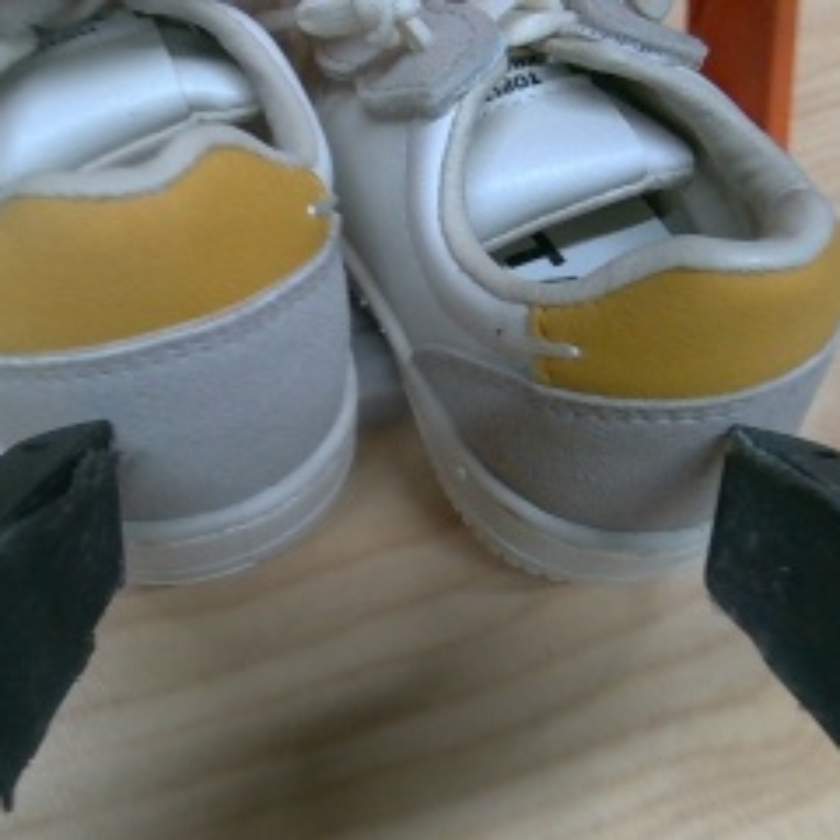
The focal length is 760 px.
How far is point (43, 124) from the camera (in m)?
0.113
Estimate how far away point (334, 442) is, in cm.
11.9
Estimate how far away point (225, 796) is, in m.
0.126
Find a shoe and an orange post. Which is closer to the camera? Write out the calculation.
Shoe: pixel (614, 173), depth ≈ 11.5 cm
Orange post: pixel (747, 71), depth ≈ 19.1 cm
Comparison: 11.5 < 19.1
Answer: shoe
